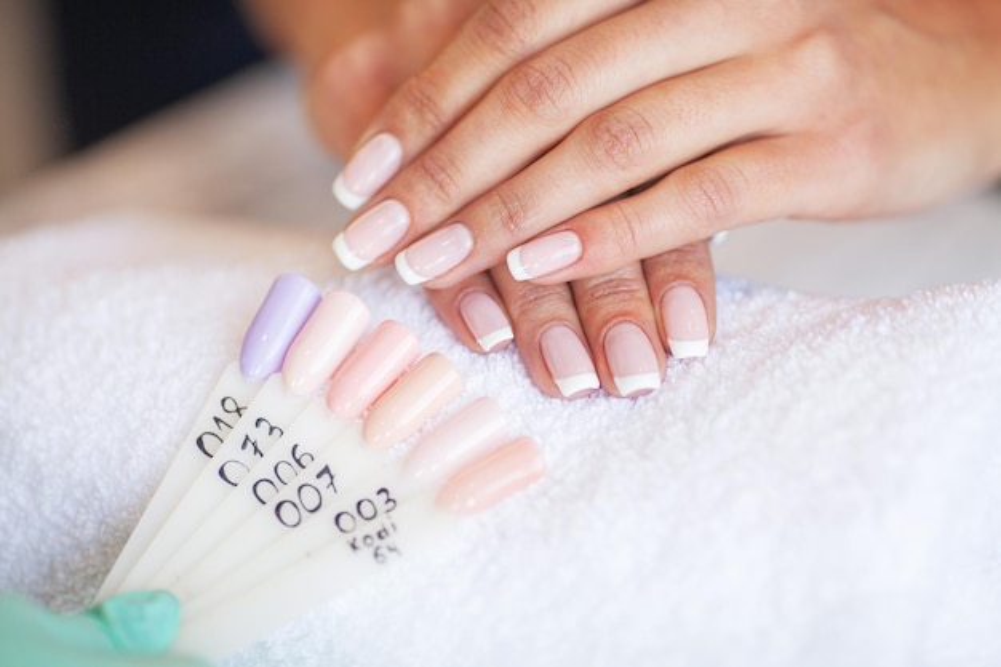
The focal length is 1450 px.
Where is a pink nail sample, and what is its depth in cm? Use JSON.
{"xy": [493, 479], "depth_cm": 27.9}
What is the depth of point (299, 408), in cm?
30.0
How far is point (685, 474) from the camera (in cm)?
27.2
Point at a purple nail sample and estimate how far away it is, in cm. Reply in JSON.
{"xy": [277, 325], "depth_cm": 30.4}
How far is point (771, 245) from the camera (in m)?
0.42
